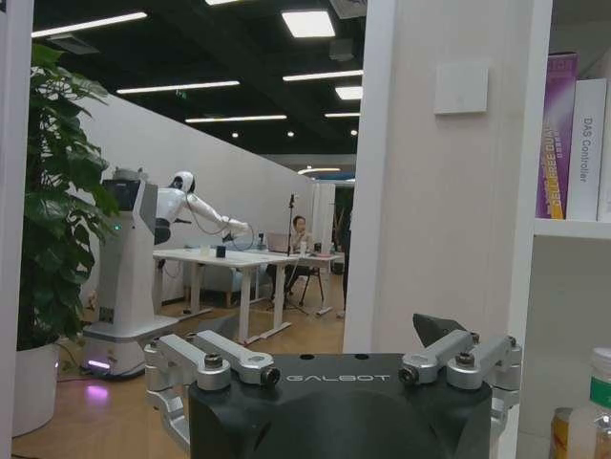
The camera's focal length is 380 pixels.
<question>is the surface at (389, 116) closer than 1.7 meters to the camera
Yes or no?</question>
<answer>yes</answer>
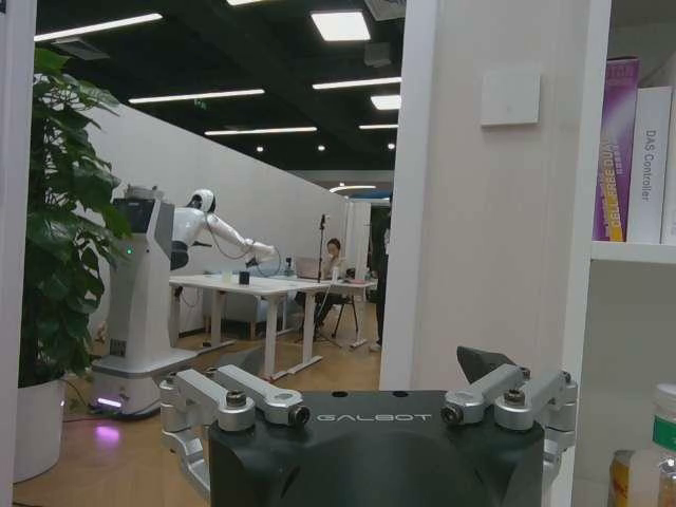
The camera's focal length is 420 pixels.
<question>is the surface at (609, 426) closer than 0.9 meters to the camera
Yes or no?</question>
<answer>yes</answer>
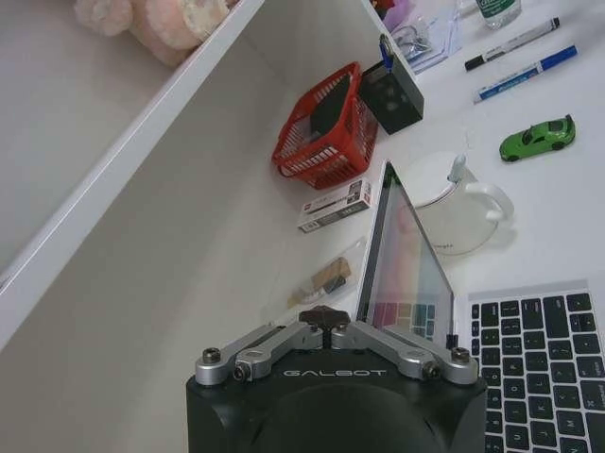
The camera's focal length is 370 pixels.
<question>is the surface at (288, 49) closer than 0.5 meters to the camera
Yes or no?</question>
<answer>no</answer>
